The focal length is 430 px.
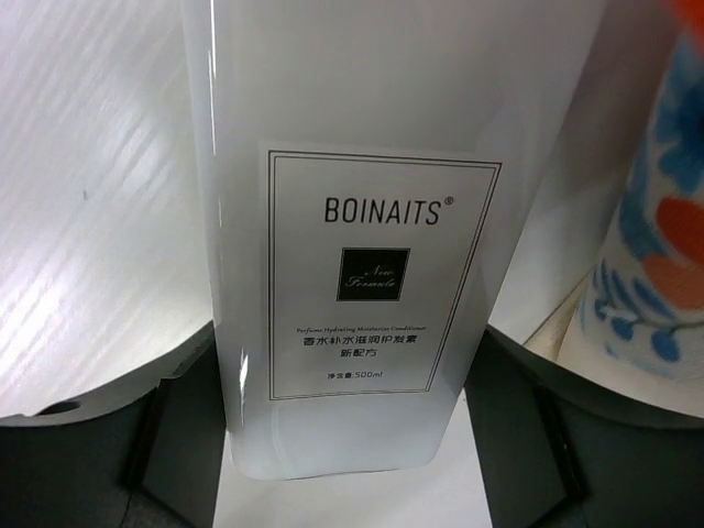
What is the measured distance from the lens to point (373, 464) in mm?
135

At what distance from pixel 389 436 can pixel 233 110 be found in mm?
100

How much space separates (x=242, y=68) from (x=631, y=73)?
124 mm

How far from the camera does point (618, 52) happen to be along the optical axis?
0.127 m

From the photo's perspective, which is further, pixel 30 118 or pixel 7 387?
pixel 7 387

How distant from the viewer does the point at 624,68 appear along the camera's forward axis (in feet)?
0.429

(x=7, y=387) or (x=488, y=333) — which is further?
(x=7, y=387)

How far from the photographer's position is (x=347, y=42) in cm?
7.0

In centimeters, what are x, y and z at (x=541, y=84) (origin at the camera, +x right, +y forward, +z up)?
(3.4, 7.9, 3.4)

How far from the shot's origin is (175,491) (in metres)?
0.088

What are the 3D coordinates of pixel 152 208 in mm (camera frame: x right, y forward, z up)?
(-62, 131, 18)

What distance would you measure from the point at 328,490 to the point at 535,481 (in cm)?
20.2

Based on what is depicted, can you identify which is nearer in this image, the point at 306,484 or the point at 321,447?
the point at 321,447

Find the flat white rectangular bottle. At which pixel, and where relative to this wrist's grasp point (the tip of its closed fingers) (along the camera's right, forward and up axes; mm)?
(352, 219), offset (1, -62, 29)

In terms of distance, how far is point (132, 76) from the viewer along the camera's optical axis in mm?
109

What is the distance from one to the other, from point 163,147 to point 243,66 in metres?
0.063

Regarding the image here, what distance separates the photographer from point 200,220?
0.137m

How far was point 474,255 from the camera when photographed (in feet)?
0.320
